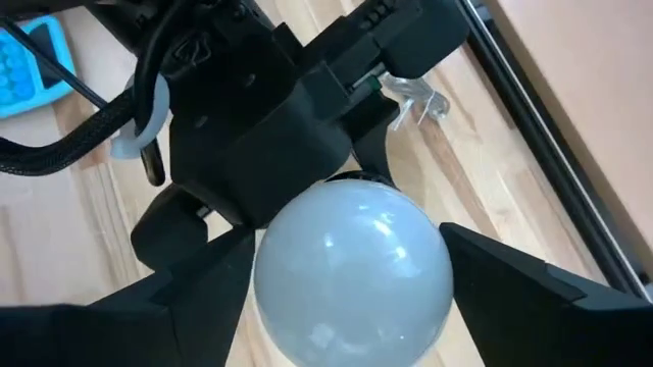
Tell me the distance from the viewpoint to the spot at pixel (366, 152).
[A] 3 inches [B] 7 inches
B
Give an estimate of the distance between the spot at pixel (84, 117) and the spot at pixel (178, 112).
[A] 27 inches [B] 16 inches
B
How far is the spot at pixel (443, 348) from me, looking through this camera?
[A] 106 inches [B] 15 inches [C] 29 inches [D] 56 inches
B
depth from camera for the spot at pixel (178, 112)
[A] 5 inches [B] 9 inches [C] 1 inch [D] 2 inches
A
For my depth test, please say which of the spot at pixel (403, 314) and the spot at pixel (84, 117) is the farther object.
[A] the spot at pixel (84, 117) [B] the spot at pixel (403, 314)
A
